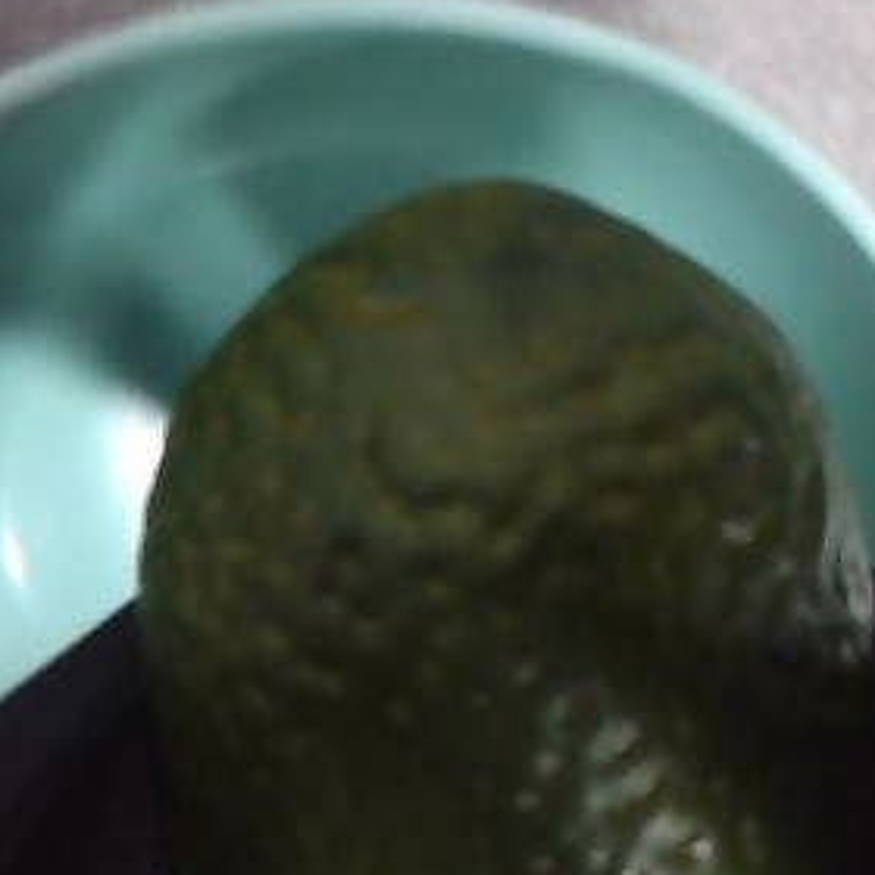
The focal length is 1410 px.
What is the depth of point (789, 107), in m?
0.181
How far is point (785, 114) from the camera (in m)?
0.181
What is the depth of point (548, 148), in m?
0.175
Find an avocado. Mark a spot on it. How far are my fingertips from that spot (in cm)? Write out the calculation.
Where the fingertips would meet: pixel (531, 604), depth ~ 12.3 cm
Avocado: pixel (507, 598), depth ~ 8.9 cm
Ahead = object depth - fingertip depth = 8.9 - 12.3 = -3.4 cm
Right of the fingertips ~ -0.2 cm
Down from the fingertips ~ -0.8 cm
Distance = sqrt(ahead**2 + right**2 + down**2) = sqrt((-3.4)**2 + (-0.2)**2 + (-0.8)**2) = 3.5 cm
